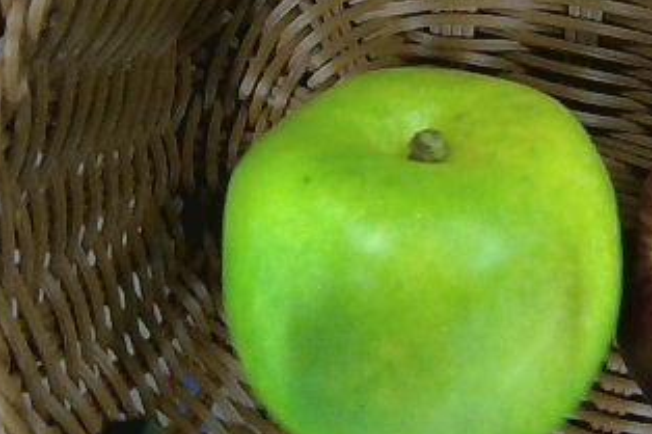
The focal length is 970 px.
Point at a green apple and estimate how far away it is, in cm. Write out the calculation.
Pixel: (370, 360)
Endpoints: (223, 276), (619, 276)
Size in the image = 619 - 223 = 396 px
Real size ≈ 8.0 cm
Depth = focal length · real size / size in the image = 970 · 8.0 / 396 = 19.6 cm
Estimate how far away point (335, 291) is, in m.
0.180
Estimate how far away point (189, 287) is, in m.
0.240
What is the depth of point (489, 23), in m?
0.232
